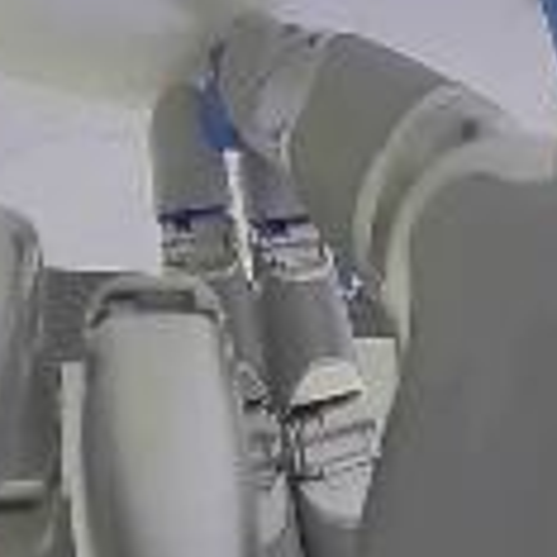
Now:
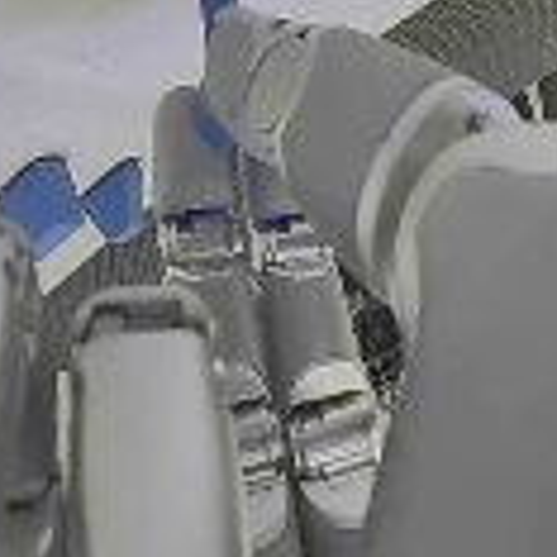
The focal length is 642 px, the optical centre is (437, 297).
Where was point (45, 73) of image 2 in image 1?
out of view
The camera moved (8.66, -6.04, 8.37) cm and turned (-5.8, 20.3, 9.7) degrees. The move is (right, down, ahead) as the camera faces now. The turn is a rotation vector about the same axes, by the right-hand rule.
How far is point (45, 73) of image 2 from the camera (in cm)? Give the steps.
Match in image 1: out of view, so can't triangulate
Depth ≈ 12.0 cm
